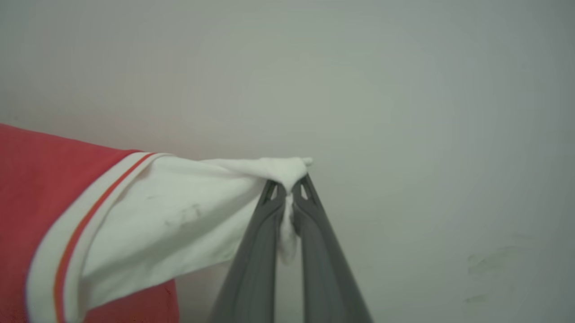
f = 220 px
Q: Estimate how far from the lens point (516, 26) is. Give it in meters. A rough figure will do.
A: 0.22 meters
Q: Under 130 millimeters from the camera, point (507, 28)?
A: Nope
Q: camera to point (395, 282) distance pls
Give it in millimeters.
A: 349 millimeters
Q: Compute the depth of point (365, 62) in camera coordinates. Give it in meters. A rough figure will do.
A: 0.24 meters
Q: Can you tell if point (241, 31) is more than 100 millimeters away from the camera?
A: Yep
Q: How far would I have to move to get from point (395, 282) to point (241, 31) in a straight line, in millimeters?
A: 424 millimeters
